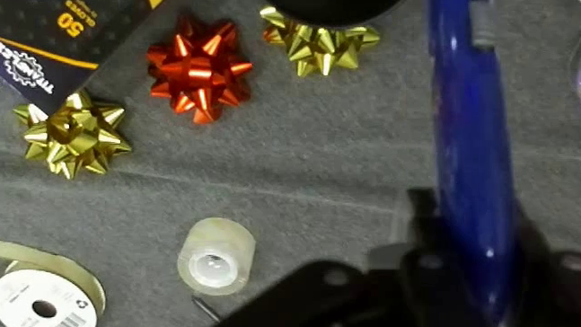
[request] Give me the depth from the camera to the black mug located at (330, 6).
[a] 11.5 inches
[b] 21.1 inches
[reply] a
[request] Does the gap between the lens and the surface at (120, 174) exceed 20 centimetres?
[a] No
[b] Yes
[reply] b
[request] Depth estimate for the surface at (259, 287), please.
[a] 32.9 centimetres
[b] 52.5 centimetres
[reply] b
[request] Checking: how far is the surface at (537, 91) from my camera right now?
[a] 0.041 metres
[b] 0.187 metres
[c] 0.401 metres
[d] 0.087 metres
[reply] c
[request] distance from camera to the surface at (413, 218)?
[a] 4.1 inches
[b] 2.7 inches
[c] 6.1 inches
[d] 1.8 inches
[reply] c
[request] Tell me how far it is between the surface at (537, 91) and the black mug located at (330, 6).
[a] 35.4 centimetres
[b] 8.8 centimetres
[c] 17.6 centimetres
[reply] c
